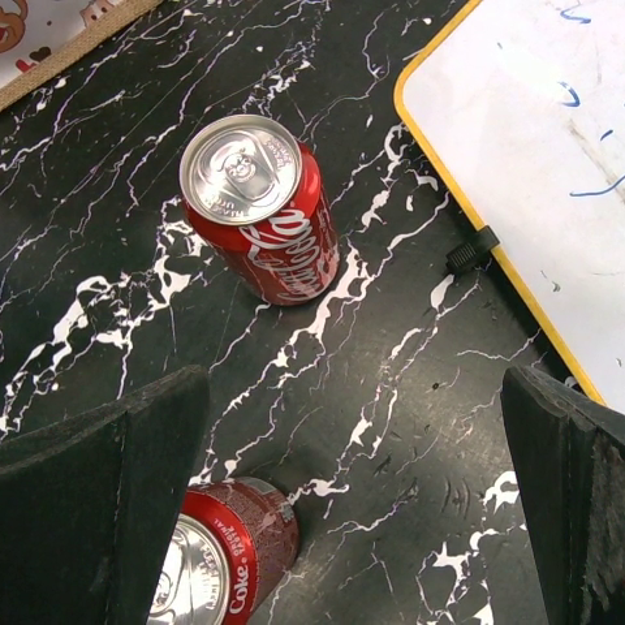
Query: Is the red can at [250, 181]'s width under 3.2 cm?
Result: No
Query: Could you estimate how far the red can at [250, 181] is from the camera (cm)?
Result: About 22.0 cm from the camera.
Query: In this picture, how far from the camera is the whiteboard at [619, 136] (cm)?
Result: Roughly 26.6 cm from the viewpoint.
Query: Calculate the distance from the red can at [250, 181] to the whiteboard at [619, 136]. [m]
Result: The distance is about 0.190 m.
